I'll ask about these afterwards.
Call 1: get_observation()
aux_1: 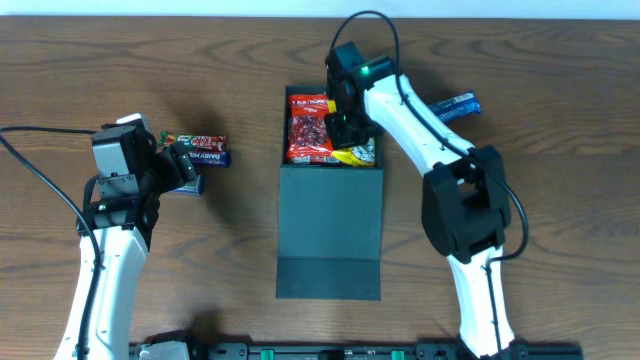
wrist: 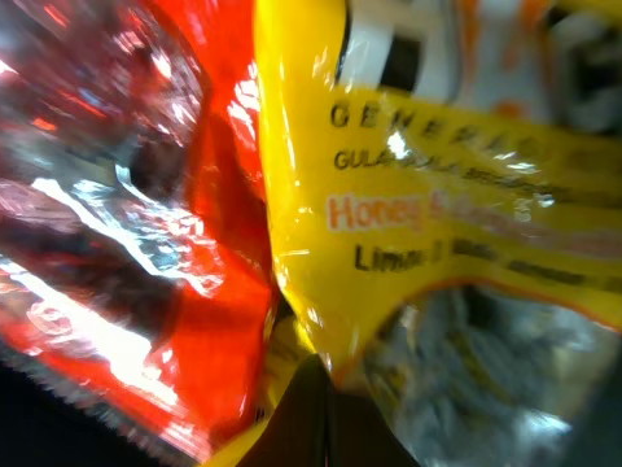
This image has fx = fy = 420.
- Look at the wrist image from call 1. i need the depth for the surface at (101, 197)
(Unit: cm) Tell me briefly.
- 8.4 centimetres.
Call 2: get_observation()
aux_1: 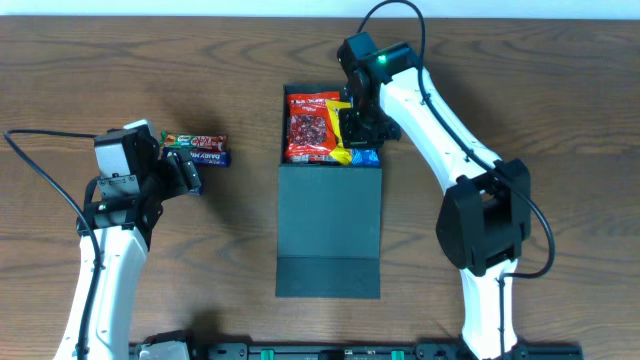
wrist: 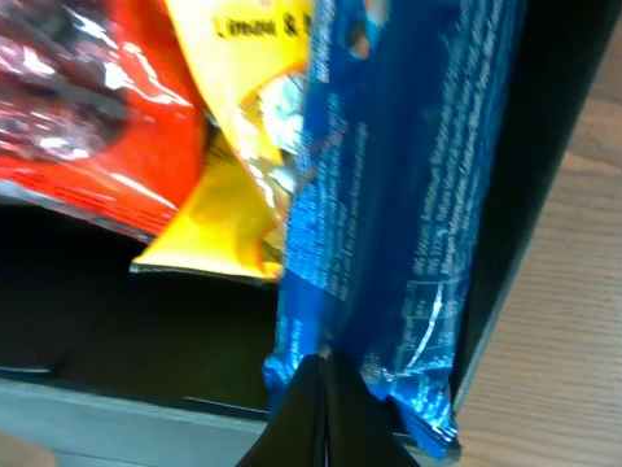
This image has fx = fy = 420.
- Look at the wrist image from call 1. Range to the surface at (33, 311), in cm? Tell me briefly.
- The depth is 9.4 centimetres.
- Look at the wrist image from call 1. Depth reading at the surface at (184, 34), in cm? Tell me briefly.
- It's 7.6 centimetres away.
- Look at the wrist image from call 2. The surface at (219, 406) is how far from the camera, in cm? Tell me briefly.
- That's 12.3 centimetres.
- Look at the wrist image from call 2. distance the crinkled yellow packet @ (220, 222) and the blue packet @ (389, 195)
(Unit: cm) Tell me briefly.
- Just about 5.6 centimetres.
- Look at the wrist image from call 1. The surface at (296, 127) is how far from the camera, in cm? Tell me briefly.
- I'd say 7.7 centimetres.
